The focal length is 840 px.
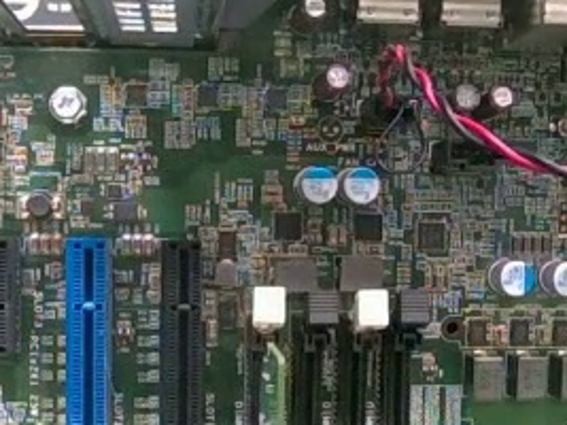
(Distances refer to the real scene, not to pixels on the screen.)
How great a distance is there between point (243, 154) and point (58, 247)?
4.7 centimetres

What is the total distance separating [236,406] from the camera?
191 mm

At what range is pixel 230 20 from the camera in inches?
7.53

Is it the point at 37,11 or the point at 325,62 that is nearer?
the point at 37,11

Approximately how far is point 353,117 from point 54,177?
0.07 m

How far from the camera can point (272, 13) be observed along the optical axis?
19.2cm

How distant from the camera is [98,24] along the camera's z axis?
0.17 m

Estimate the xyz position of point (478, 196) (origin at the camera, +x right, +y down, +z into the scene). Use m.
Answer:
(0.046, -0.004, 0.198)

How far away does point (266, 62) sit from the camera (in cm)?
19.3

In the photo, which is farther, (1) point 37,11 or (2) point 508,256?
(2) point 508,256

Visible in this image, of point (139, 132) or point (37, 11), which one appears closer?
point (37, 11)

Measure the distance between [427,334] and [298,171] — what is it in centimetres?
4.9

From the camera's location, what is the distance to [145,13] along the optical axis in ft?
0.53

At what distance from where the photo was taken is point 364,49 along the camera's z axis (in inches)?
7.65

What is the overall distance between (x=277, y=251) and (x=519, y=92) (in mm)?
68

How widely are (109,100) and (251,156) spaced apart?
34 mm

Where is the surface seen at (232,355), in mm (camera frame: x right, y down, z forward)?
(-12, 33, 190)

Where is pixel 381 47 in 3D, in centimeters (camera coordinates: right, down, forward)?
(2.2, -3.8, 19.5)

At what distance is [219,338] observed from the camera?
0.19 m

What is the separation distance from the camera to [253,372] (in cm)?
19.0

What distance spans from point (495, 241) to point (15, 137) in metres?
0.11
